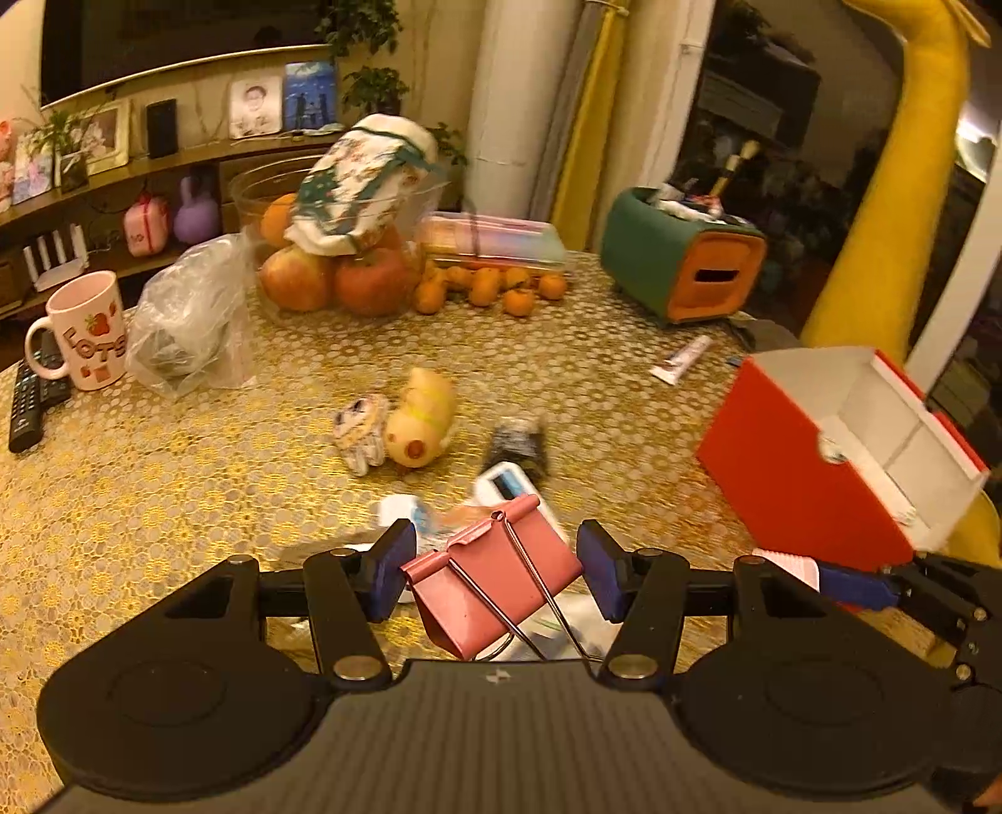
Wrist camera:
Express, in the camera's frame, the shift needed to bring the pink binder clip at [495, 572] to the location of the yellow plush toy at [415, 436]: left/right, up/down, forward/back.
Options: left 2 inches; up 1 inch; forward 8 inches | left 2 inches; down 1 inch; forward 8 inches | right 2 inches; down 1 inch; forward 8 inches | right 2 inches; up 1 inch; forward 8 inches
left 2 inches; up 1 inch; forward 8 inches
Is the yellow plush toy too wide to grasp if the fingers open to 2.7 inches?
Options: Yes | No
No
